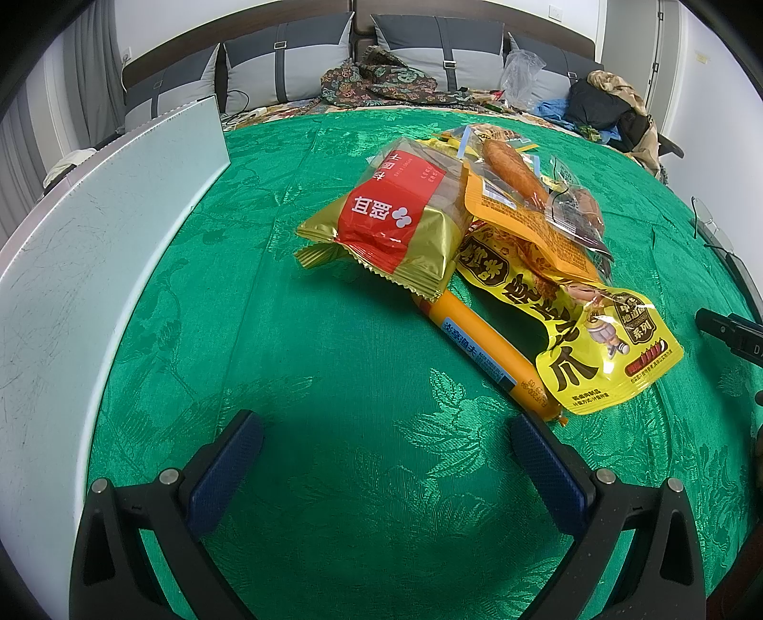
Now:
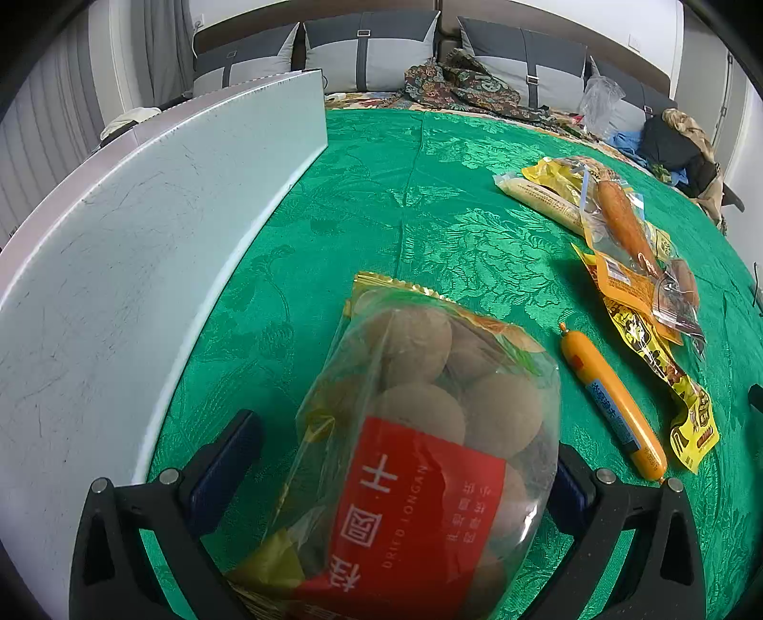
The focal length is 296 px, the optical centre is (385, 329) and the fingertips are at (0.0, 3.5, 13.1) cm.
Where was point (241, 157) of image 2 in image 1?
[140, 191]
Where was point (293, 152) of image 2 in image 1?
[192, 177]
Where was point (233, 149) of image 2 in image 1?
[132, 186]
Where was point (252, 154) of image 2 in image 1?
[150, 187]
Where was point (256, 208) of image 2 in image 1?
[160, 232]
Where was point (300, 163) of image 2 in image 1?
[201, 184]
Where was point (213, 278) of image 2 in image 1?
[126, 296]
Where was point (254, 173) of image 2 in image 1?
[155, 202]
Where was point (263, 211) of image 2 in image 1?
[167, 233]
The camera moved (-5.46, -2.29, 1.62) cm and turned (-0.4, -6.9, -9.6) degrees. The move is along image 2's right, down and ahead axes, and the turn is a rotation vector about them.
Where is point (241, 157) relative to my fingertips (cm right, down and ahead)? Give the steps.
In image 1: (140, 191)
Lens distortion: too large to triangulate
Estimated depth: about 14.8 cm
Right of the camera: about -9.2 cm
Down from the camera: about -10.9 cm
From the fingertips = (right, down, depth) - fingertips = (-9.2, -10.9, 14.8) - (0.0, 3.5, 13.1) = (-9.2, -14.4, 1.7) cm
Would the fingertips close on that exact spot? no
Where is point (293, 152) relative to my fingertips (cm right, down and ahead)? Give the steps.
In image 1: (192, 177)
Lens distortion: too large to triangulate
Estimated depth: about 22.1 cm
Right of the camera: about -8.2 cm
Down from the camera: about -15.8 cm
From the fingertips = (right, down, depth) - fingertips = (-8.2, -15.8, 22.1) - (0.0, 3.5, 13.1) = (-8.2, -19.3, 9.0) cm
Would the fingertips close on that exact spot? no
